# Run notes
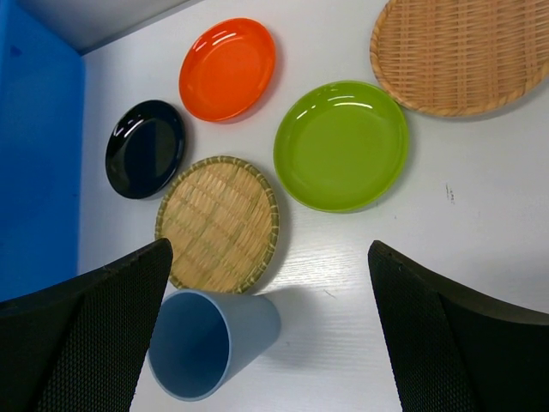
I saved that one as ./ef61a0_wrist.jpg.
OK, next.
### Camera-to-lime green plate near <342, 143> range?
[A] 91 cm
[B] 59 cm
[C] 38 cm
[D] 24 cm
C

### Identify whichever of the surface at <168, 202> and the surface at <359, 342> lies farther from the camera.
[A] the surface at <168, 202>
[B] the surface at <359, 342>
A

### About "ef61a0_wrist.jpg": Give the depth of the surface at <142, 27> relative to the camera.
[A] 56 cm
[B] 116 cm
A

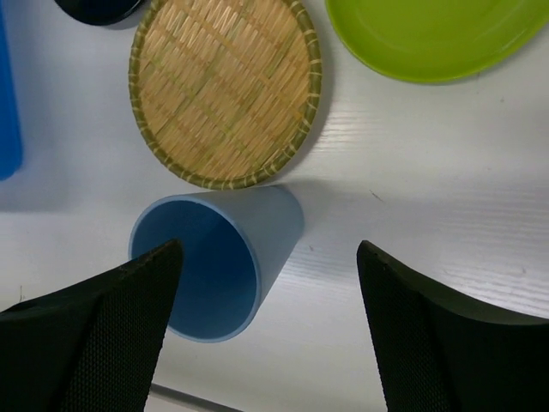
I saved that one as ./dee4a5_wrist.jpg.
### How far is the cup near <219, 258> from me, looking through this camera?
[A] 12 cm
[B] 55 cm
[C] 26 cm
C

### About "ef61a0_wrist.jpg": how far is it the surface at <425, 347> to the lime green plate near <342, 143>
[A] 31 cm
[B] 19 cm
A

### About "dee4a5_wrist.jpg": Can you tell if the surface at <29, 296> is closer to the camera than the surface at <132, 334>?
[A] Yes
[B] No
B

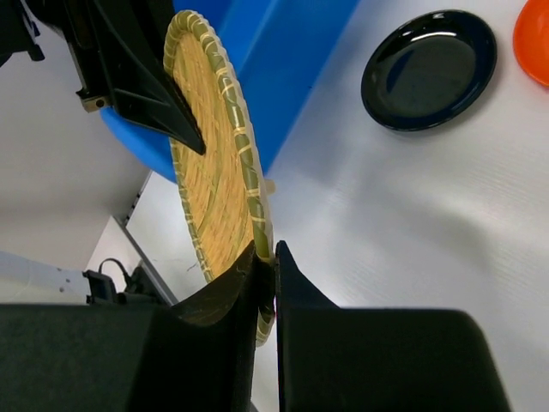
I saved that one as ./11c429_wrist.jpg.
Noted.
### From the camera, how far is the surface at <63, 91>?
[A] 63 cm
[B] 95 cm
A

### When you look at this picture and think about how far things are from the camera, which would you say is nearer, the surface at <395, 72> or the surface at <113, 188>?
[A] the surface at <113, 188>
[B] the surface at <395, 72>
B

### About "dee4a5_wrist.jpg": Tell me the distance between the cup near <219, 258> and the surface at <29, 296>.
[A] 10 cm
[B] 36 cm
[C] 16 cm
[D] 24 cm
B

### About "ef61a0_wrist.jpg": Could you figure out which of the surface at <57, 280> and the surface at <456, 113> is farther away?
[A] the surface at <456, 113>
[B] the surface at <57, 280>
B

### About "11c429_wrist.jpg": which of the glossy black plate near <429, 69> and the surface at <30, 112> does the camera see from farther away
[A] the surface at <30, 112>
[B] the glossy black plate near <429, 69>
A

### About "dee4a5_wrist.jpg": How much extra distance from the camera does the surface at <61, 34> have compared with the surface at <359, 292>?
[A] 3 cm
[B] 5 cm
B

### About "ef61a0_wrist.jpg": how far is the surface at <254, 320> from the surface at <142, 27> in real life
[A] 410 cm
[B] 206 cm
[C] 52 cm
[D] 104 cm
C

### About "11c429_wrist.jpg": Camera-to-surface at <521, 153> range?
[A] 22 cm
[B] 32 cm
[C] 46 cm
B

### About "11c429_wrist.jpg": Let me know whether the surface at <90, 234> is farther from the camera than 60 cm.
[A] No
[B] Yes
B

